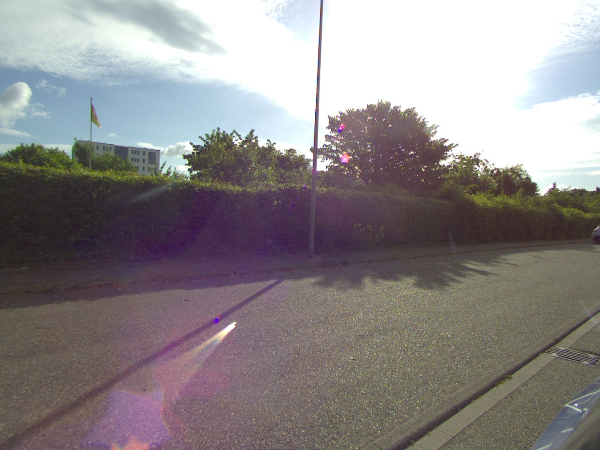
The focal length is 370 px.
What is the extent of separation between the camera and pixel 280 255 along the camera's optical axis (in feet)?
34.1

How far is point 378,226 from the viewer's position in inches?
563

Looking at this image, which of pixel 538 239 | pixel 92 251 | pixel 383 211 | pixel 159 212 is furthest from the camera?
pixel 538 239

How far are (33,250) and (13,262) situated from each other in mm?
374

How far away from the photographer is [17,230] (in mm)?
6917

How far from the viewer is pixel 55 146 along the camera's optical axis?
29.8 m

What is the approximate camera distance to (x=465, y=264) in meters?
11.9

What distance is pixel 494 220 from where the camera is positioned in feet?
69.7

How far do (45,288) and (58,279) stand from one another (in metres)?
0.59

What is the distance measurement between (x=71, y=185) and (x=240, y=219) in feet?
13.4

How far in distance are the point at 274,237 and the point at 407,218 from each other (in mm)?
7002

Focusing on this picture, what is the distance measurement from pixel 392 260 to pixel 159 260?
696 cm

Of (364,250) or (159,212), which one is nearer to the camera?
(159,212)

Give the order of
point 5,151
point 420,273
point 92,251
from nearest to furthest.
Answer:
point 92,251 < point 420,273 < point 5,151

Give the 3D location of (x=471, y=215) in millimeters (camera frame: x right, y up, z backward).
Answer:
(8625, 482, -19306)

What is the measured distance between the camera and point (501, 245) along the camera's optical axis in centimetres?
1880

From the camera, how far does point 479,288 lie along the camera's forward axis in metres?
8.16

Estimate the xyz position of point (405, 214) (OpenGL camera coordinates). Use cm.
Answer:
(441, 42, -1589)

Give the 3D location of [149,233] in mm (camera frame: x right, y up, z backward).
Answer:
(-3684, -199, -8880)

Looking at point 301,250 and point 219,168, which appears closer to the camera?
point 301,250

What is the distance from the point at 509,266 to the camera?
11.9 m

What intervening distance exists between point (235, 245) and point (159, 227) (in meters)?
2.22

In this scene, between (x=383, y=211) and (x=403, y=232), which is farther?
(x=403, y=232)
